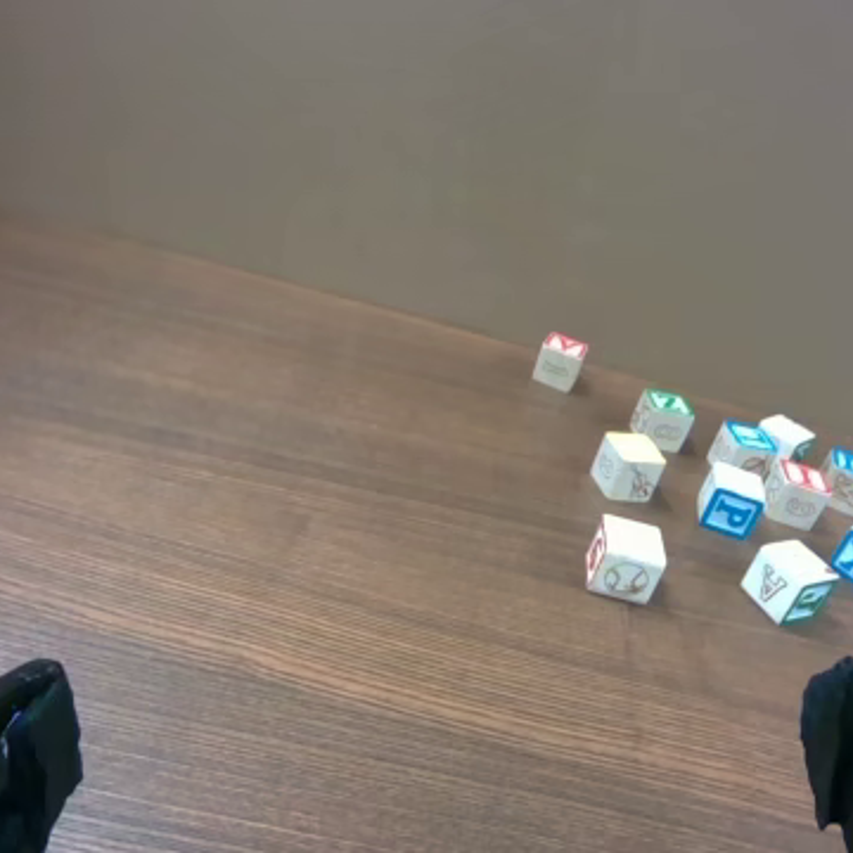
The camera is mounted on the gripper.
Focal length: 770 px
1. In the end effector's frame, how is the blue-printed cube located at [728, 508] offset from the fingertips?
Right: 15.9 centimeters, then down: 16.9 centimeters, then forward: 31.5 centimeters.
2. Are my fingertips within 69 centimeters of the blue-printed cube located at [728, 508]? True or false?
True.
